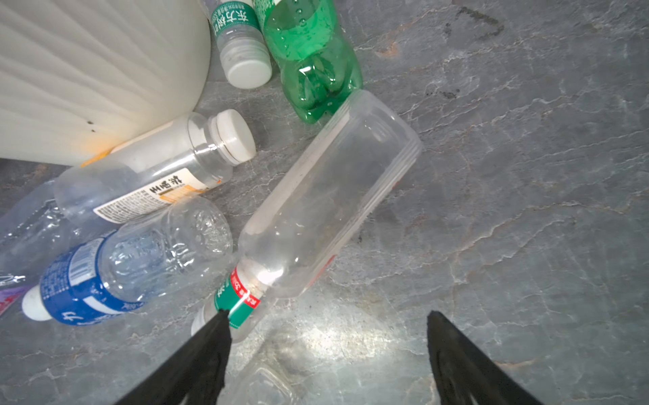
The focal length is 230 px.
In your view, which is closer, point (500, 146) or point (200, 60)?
point (500, 146)

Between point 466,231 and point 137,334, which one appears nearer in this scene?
point 466,231

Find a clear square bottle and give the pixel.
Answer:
(323, 196)

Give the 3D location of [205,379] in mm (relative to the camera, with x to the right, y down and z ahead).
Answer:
(-43, 60, 79)

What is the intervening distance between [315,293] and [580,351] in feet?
0.683

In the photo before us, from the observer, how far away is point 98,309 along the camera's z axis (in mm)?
165

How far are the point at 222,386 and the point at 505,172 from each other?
232mm

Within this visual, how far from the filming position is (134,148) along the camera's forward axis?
17.0 cm

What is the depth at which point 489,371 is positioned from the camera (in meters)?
0.063

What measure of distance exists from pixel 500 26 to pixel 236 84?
23.8 centimetres

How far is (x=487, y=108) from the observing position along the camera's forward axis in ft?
0.643

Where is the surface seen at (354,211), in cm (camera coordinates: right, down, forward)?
(1.6, 1.0, 14.4)

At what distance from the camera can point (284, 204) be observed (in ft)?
0.493

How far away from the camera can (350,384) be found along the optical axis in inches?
7.56

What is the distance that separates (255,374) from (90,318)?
0.132 meters

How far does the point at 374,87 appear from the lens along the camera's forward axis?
0.686 feet

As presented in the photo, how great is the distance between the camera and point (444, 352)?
80 millimetres
